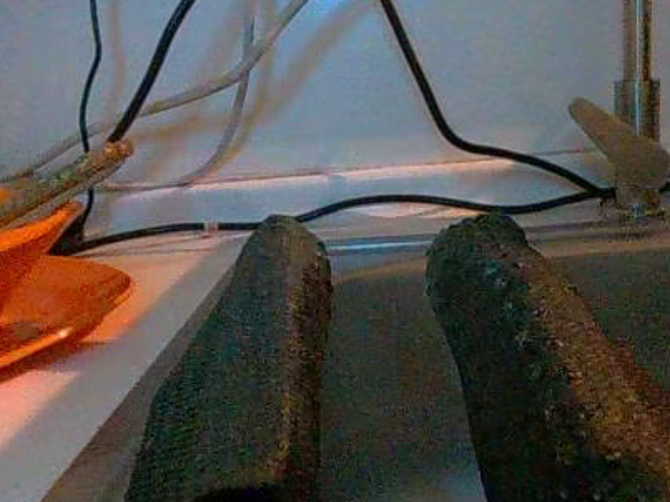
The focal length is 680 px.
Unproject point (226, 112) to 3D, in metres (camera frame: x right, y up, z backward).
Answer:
(-0.081, 0.104, -0.492)

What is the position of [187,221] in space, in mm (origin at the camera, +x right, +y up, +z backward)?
(-113, 23, -507)

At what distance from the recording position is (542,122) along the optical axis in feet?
1.546

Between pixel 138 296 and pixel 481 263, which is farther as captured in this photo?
pixel 138 296

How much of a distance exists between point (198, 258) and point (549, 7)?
0.975 feet

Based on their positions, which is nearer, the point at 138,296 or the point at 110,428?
the point at 110,428

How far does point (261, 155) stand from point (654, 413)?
456 mm

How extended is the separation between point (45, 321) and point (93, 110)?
0.210 metres

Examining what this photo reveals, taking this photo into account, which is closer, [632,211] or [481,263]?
[481,263]

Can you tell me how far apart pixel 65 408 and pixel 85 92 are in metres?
0.285

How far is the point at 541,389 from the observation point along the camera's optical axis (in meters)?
0.068

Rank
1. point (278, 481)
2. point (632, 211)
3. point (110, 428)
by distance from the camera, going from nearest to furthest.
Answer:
point (278, 481) < point (110, 428) < point (632, 211)

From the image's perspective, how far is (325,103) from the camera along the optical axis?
19.07 inches

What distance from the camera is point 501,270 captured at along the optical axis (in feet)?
0.274

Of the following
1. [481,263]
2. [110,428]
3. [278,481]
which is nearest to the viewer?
[278,481]

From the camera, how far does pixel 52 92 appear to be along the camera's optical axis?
491mm

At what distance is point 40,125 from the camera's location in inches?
19.65

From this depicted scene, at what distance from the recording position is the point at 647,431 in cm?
6.1

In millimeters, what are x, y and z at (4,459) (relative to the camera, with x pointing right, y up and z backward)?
(-113, -71, -233)

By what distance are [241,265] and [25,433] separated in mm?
199

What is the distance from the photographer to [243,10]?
461 mm

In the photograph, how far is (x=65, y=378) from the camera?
0.963 feet
